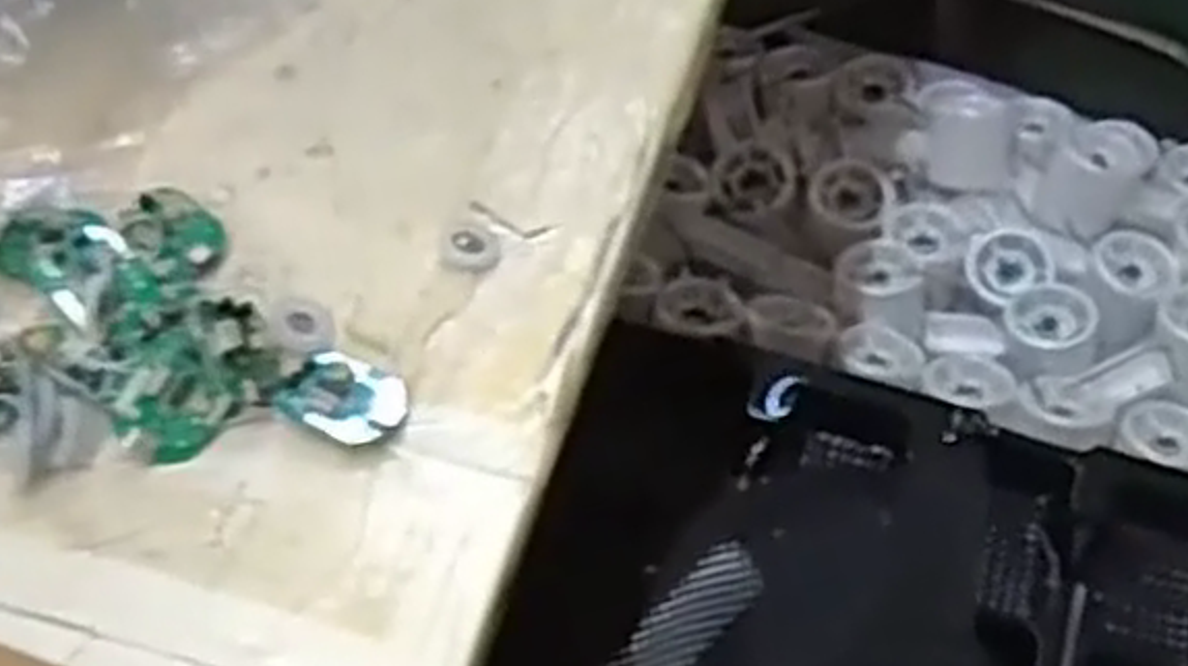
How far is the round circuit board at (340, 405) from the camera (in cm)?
44.5
